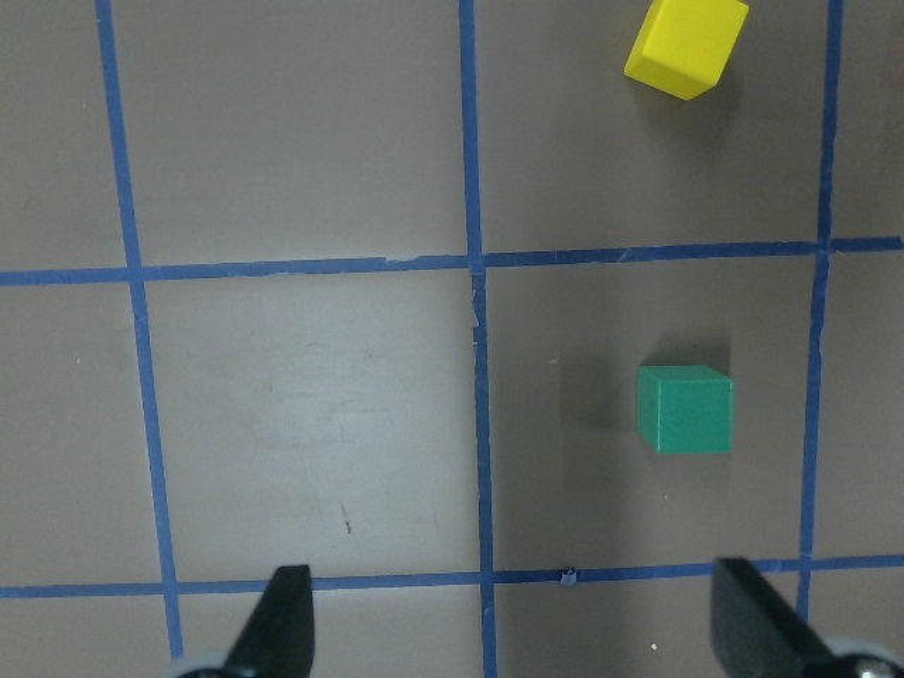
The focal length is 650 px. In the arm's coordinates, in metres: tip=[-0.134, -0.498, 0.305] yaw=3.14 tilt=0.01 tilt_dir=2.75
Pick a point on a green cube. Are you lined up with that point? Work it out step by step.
Green cube: pixel (685, 401)
Going straight down, the gripper lands at: (473, 371)
Offset right in the picture ≈ 0.136 m
Offset up in the picture ≈ -0.015 m
Picture right, in the arm's axes = (cos(yaw), sin(yaw)) = (cos(3.14), sin(3.14)) = (-1.000, 0.002)
Picture up, in the arm's axes = (-sin(yaw), cos(yaw)) = (-0.002, -1.000)
Move = offset right * picture right + offset up * picture up = 0.136 * (-1.000, 0.002) + (-0.015) * (-0.002, -1.000) = (-0.136, 0.015) m
Goal = tip + move = (-0.134, -0.498) + (-0.136, 0.015) = (-0.270, -0.483) m
Length of the move = sqrt((-0.136)^2 + 0.015^2) = 0.137 m
Lined up (within 0.02 m)? 0.137 >= 0.02, so no
